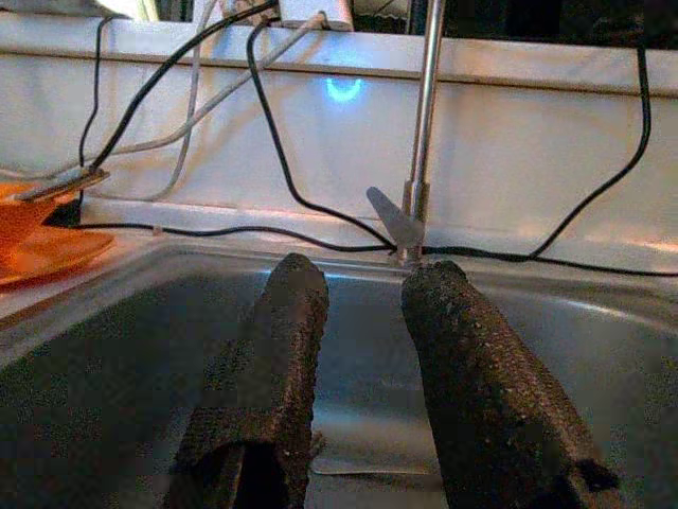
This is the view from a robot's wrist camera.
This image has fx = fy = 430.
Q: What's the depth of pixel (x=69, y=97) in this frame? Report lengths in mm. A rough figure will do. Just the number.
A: 491
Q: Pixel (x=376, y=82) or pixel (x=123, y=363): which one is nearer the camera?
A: pixel (x=123, y=363)
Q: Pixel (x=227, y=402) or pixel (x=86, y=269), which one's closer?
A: pixel (x=227, y=402)
